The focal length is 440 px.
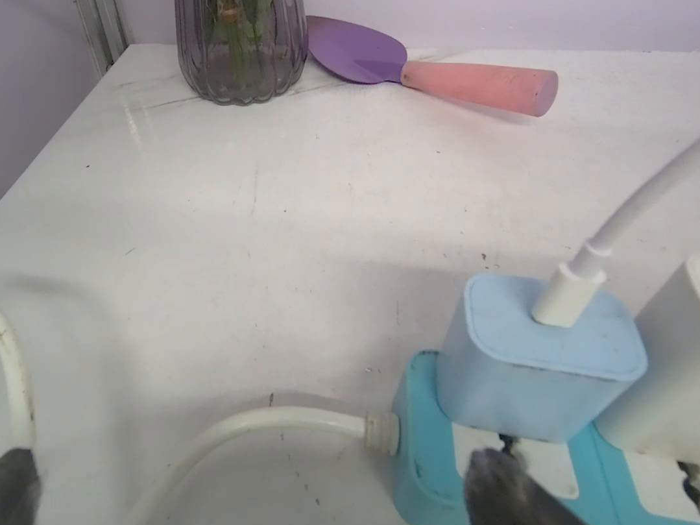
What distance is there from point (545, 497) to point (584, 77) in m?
0.351

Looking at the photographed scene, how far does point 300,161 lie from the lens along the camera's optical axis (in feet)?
0.940

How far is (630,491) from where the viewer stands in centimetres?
15.2

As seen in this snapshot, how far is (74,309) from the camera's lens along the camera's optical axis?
20.5 centimetres

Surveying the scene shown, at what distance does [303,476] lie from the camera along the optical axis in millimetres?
171

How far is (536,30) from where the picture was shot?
1.293ft

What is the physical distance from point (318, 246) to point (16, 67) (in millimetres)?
275

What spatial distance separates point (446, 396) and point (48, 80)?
37.8cm

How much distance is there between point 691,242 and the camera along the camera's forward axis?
0.855ft

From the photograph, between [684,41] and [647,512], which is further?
[684,41]

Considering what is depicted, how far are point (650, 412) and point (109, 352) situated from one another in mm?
200

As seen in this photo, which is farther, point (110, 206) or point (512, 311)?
point (110, 206)

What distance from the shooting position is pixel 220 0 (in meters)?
0.277

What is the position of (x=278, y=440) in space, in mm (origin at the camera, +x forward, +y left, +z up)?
(178, 30, -66)

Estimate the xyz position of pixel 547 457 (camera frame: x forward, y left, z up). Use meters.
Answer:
(0.154, -0.058, -0.055)

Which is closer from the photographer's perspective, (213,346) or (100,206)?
(213,346)

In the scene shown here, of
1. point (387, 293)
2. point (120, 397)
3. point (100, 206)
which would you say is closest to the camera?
point (120, 397)

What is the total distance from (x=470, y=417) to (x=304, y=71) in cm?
29.7

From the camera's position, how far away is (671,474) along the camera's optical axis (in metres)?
0.157

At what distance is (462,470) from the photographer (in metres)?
0.151

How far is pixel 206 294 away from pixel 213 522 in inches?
3.78

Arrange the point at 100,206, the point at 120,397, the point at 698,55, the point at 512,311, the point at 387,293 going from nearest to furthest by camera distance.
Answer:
the point at 512,311 → the point at 120,397 → the point at 387,293 → the point at 100,206 → the point at 698,55

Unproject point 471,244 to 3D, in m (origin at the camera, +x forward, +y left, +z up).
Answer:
(0.249, -0.060, 0.010)
